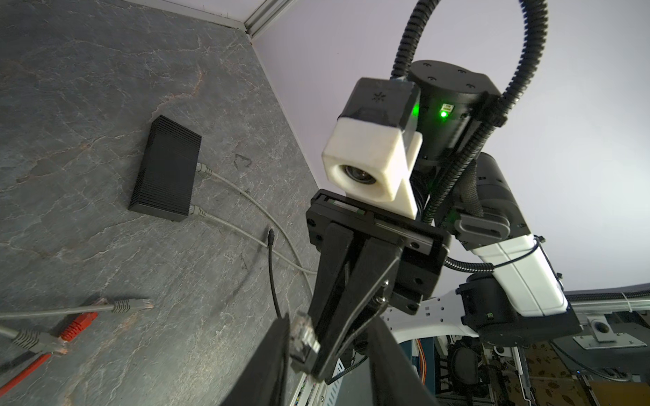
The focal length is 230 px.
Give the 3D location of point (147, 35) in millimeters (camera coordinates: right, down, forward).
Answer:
(-304, -269, 400)

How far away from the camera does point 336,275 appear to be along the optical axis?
0.475 feet

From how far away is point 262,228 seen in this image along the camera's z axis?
504 mm

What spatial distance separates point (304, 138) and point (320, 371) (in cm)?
68.2

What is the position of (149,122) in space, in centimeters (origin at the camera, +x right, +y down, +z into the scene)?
(-27.5, -11.9, 36.9)

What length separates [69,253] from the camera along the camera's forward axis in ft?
0.865

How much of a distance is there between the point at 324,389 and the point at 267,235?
1.104 ft

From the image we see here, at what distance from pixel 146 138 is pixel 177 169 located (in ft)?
0.214

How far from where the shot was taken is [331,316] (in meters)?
0.144

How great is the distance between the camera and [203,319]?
0.361m

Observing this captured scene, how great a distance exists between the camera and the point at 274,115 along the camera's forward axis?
2.105 feet

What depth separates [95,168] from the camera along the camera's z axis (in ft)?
0.984

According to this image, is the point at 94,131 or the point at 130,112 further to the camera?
the point at 130,112

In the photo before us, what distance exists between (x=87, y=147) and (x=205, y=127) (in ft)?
0.601

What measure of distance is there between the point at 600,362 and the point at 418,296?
0.773m

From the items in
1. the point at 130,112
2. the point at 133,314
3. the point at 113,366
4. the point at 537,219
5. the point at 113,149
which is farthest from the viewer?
the point at 537,219

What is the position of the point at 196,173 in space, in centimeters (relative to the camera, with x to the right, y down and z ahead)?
(-22.4, -4.8, 41.2)

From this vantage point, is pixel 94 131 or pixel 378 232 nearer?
pixel 378 232

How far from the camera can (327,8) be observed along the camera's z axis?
0.600m

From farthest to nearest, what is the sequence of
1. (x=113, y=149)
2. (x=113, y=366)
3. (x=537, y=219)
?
(x=537, y=219) → (x=113, y=149) → (x=113, y=366)

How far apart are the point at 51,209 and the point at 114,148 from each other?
0.326 feet

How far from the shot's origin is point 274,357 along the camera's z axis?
0.245ft

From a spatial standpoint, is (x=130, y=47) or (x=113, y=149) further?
(x=130, y=47)
